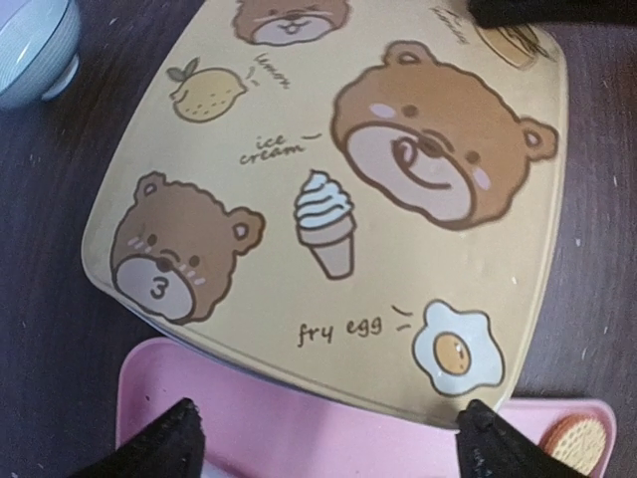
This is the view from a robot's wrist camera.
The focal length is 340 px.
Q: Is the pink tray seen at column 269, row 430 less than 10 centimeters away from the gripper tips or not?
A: yes
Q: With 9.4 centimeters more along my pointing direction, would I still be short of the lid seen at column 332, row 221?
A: no
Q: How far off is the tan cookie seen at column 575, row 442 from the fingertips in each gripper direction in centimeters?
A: 14.8 centimeters to the right, then 7.7 centimeters down, then 1.8 centimeters forward
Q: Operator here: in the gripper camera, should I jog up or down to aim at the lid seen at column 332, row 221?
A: up
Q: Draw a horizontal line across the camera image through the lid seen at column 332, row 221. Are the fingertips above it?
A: no
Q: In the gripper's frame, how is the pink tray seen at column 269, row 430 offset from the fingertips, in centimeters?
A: 3.2 centimeters to the left, then 6.6 centimeters down, then 4.1 centimeters forward
